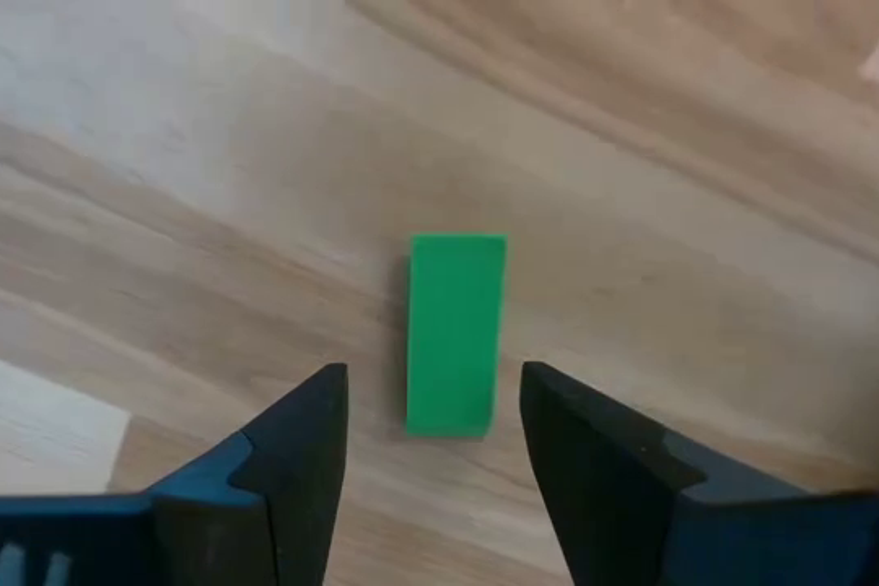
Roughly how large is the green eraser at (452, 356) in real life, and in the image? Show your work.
Real size ≈ 4.2 cm
Endpoints: (449, 434), (459, 234)
Size in the image = √((459 − 449)² + (434 − 234)²) = 200 px
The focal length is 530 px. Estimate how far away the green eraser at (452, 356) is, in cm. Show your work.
Distance = focal length × real size / size in the image = 530 × 4.2 / 200 = 11.1 cm
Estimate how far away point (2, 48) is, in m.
0.105
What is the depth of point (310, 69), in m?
0.105
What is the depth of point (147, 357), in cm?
12.1
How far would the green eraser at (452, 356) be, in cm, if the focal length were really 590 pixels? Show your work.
Distance = focal length × real size / size in the image = 590 × 4.2 / 200 = 12.4 cm
